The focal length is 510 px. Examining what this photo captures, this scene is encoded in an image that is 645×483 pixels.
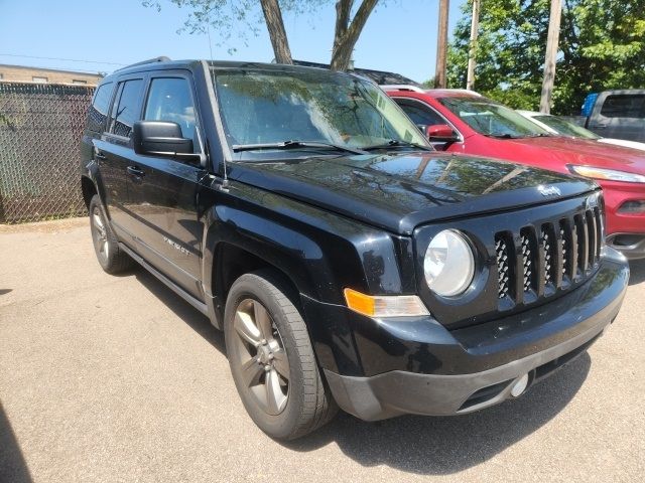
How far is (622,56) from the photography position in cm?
1368

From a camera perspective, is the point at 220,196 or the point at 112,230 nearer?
the point at 220,196

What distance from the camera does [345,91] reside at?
12.0 ft

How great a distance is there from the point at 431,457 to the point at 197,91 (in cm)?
240

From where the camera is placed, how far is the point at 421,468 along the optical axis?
7.73ft

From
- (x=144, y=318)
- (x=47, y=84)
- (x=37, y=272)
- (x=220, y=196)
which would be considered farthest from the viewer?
(x=47, y=84)

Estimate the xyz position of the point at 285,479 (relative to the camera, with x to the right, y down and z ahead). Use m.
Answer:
(-0.17, 1.07, 2.30)

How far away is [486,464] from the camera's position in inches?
92.9

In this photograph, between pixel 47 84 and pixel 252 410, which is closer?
pixel 252 410

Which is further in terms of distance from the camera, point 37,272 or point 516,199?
point 37,272

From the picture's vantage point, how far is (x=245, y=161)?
110 inches

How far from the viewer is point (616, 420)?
2664 mm

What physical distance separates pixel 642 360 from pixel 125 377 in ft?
10.8

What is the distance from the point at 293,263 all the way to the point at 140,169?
2.06m

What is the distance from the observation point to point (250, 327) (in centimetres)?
261

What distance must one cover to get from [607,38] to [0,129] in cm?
1456

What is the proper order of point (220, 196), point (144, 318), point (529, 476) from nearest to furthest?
1. point (529, 476)
2. point (220, 196)
3. point (144, 318)

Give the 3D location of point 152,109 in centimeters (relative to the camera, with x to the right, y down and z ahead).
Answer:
(-124, -97, 374)

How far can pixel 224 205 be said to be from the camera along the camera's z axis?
2674 millimetres

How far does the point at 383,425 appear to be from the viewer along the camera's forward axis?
8.80 feet

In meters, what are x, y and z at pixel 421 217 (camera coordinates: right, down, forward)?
(0.38, -0.09, 1.94)

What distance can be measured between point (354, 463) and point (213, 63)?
2437mm

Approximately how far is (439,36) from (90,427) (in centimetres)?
1325
